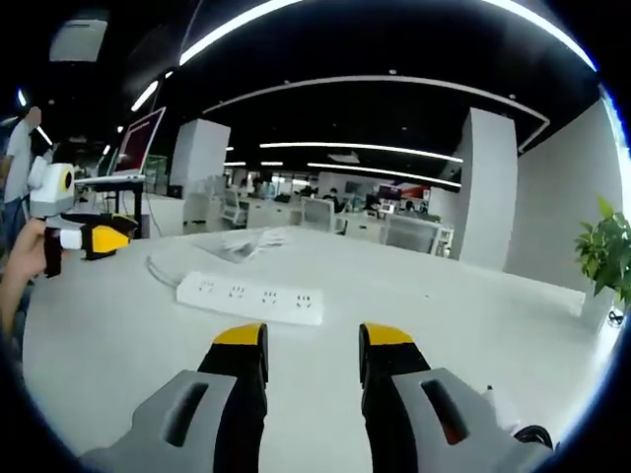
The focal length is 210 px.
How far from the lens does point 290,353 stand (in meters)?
0.200

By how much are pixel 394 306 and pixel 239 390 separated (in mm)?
336

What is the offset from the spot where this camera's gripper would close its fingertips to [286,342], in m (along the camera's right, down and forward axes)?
(-0.043, 0.068, 0.091)

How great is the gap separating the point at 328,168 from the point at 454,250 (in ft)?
10.576

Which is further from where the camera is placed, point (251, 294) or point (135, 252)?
point (135, 252)

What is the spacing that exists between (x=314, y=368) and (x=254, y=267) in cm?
29.6

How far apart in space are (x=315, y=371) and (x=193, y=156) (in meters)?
4.742

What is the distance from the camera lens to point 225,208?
3.369m

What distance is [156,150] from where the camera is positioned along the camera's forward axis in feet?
12.082

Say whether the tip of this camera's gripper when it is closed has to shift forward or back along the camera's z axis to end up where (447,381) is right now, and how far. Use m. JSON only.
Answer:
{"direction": "back", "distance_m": 0.077}

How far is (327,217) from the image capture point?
7.749 feet

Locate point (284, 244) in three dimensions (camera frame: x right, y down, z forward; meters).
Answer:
(-0.093, 0.028, 0.655)

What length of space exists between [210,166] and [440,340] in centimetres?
487.5

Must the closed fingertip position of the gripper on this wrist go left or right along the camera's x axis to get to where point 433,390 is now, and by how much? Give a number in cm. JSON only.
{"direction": "right", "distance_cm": 3.2}

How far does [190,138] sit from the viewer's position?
3.668 m

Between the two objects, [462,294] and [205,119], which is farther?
[205,119]

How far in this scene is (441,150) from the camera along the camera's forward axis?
3420 mm

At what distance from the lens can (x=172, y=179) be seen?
3876 mm

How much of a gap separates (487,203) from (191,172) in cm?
521.1

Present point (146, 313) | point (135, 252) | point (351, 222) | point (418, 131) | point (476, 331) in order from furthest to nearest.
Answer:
point (418, 131)
point (351, 222)
point (135, 252)
point (476, 331)
point (146, 313)

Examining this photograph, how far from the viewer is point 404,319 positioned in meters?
0.292

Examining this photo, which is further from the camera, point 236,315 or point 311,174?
point 311,174

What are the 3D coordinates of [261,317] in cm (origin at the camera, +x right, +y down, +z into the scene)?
(-6.8, 10.7, 25.2)

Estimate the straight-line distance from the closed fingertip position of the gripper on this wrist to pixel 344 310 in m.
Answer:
0.197

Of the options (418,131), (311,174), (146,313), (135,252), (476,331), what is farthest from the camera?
(311,174)

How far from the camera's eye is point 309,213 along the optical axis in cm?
250.5

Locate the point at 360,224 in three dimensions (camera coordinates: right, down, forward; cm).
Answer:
(52.9, -13.5, 234.3)
